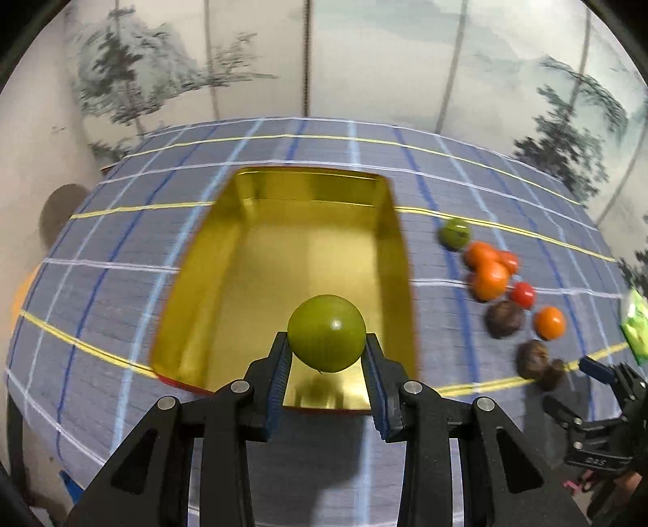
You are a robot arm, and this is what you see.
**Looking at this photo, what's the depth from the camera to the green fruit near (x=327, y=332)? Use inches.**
Approximately 3.9 inches.

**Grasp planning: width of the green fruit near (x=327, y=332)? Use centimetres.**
My estimate is 3.5 centimetres.

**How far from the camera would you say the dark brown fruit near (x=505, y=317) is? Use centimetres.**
Looks like 18.7 centimetres.

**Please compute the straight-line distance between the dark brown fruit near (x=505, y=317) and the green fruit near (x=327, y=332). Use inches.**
The distance is about 7.5 inches.

